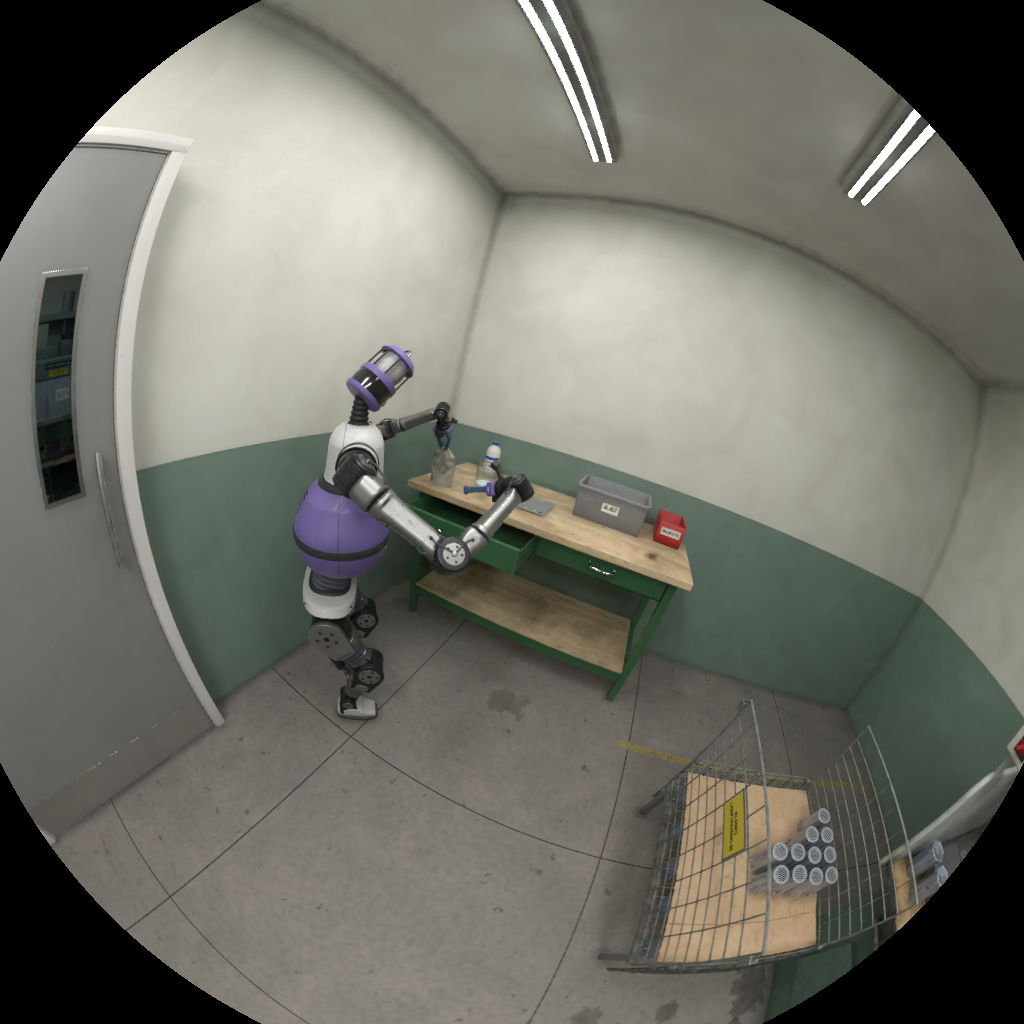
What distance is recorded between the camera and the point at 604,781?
4.029 ft

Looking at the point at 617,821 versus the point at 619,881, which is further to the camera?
the point at 617,821

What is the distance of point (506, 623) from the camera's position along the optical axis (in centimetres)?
187.2

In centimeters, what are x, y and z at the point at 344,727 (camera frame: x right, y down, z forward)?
(-76.5, 98.5, 122.5)

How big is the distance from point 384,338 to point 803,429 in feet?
7.730

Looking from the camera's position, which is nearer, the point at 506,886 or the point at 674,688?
the point at 506,886

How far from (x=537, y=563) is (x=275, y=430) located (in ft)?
5.897

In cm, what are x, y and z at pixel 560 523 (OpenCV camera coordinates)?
(23.6, 5.6, 166.3)

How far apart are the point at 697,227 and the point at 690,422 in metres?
1.262

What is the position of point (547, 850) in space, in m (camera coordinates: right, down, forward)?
(0.140, 1.337, 0.881)

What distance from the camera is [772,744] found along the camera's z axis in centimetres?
139.3

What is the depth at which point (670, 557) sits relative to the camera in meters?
1.565

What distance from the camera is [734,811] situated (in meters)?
0.525

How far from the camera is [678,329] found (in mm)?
1609

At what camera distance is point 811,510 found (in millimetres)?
1539

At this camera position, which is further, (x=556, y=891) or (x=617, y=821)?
(x=617, y=821)

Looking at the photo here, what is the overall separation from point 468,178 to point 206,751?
10.600 ft

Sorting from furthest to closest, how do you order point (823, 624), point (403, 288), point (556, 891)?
point (823, 624), point (403, 288), point (556, 891)

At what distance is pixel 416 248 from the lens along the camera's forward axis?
52.87 inches

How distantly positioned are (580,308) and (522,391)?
0.643 metres

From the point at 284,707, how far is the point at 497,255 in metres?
2.894

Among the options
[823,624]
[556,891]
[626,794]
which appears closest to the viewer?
[556,891]

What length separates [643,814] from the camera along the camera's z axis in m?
1.043
